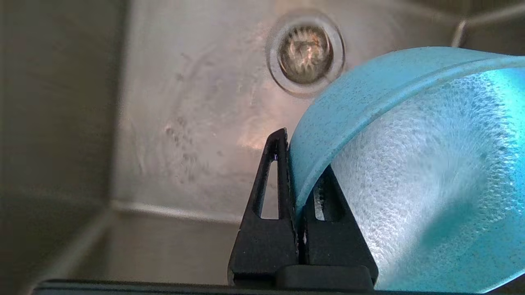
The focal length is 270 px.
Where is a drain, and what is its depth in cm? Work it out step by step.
Location: (305, 51)
Endpoints: (273, 77), (335, 26)
Size in pixels = √((335 − 273)² + (77 − 26)²) = 80 px
Physical size ≈ 11.8 cm
Depth = focal length × physical size ÷ size in pixels = 270 × 11.8 ÷ 80 = 39.8 cm
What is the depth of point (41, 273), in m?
0.238
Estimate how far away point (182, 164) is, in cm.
39.5
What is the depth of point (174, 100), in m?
0.374
